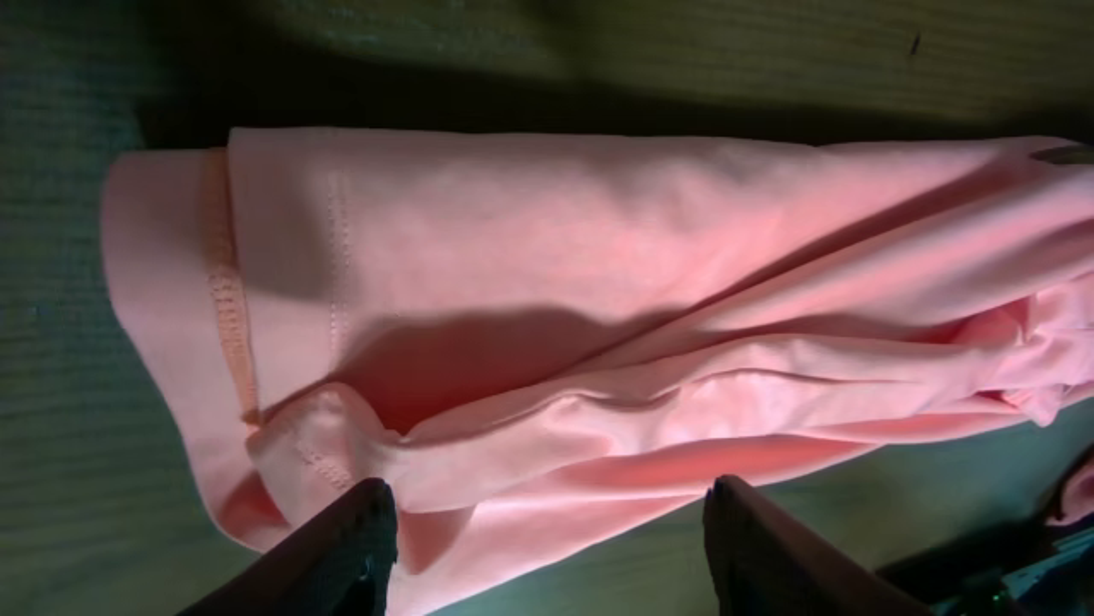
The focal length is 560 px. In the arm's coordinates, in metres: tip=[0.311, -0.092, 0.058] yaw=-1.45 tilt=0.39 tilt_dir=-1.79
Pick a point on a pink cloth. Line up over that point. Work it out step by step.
Pink cloth: at (544, 325)
Spot straight below the gripper: (472, 340)
Gap right in the picture ≈ 0.019 m
Gap up in the picture ≈ -0.001 m
Picture right, in the arm's axes = (cos(yaw), sin(yaw)) = (cos(-1.45), sin(-1.45)) = (0.121, -0.993)
Picture up, in the arm's axes = (-sin(yaw), cos(yaw)) = (0.993, 0.121)
Move = gap right · picture right + gap up · picture up = 0.019 · (0.121, -0.993) + (-0.001) · (0.993, 0.121) = (0.001, -0.019) m
Target = tip + move = (0.311, -0.092) + (0.001, -0.019) = (0.312, -0.111) m
Length of the move = √(0.001² + (-0.019)²) = 0.019 m
Lined up already (within 0.02 m)? 0.019 < 0.02, so yes
